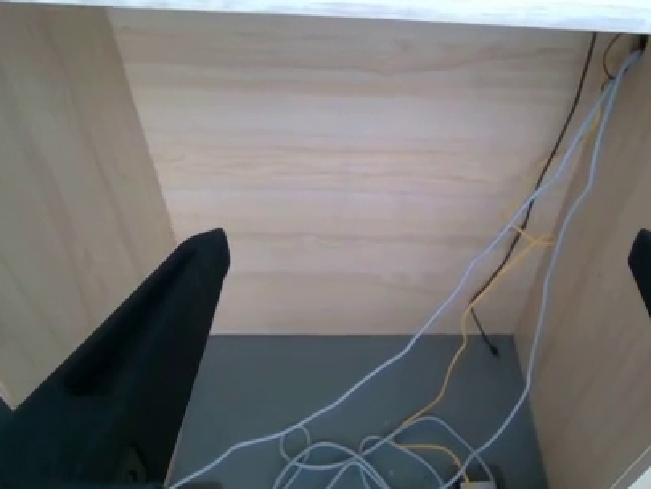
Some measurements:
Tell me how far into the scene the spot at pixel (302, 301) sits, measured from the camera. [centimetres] 117.1 cm
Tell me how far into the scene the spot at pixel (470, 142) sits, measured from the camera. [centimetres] 88.1 cm
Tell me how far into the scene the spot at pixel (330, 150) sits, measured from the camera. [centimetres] 91.1 cm
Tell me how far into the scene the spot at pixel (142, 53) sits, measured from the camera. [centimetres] 82.3 cm
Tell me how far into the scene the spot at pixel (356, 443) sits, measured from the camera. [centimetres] 106.2 cm
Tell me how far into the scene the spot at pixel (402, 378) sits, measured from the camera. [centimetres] 114.5 cm
